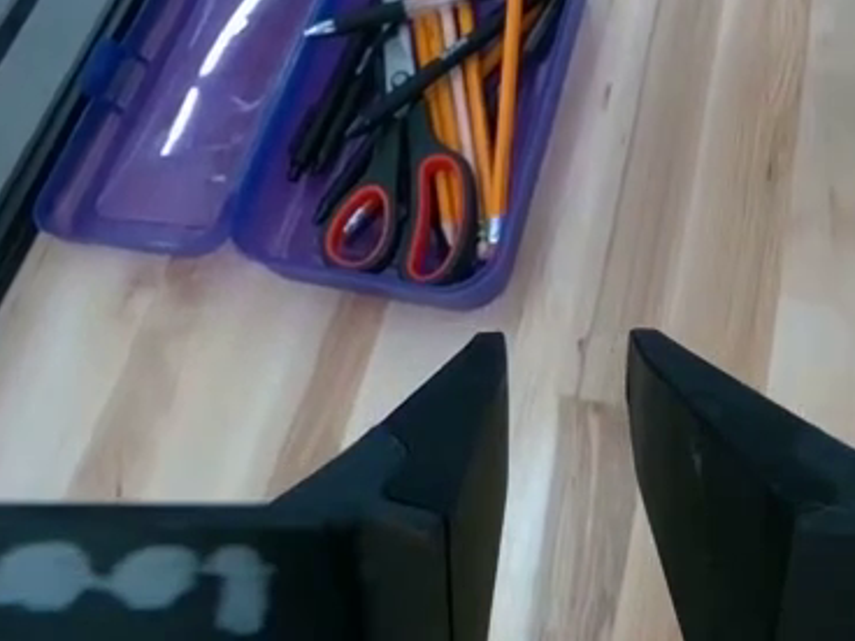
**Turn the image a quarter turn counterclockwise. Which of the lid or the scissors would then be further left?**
the lid

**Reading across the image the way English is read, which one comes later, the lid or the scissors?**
the scissors

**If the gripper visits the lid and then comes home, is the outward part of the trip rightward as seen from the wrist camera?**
no

